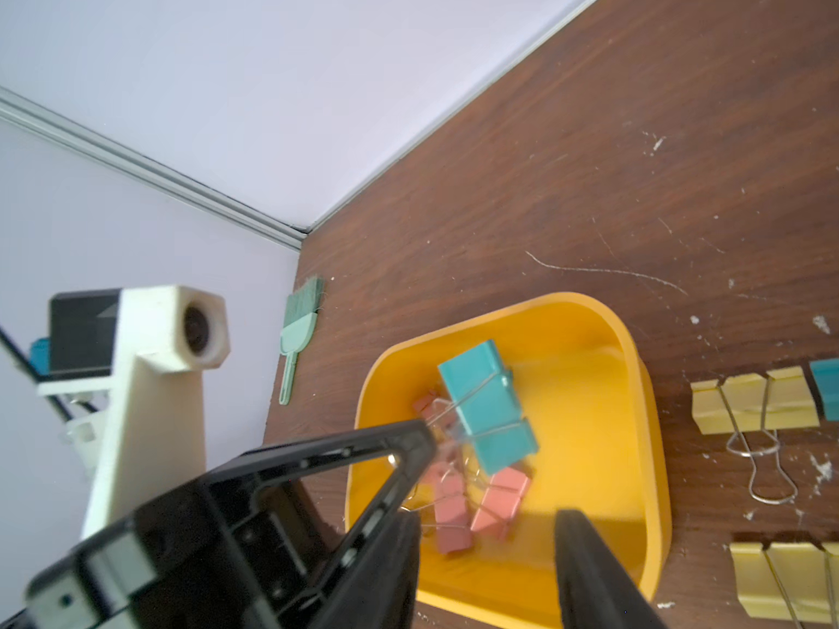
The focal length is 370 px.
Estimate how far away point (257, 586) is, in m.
0.13
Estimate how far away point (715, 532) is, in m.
0.19
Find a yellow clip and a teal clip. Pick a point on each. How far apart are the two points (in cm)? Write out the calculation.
Yellow clip: at (790, 399), depth ≈ 17.9 cm
Teal clip: at (477, 379), depth ≈ 16.5 cm
Gap in the image plane ≈ 15.3 cm
Depth gap = 17.9 − 16.5 = 1.4 cm
Straight-line distance = √(gap in the image plane² + depth gap²) = √(15.3² + 1.4²) = 15.4 cm
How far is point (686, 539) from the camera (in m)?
0.20
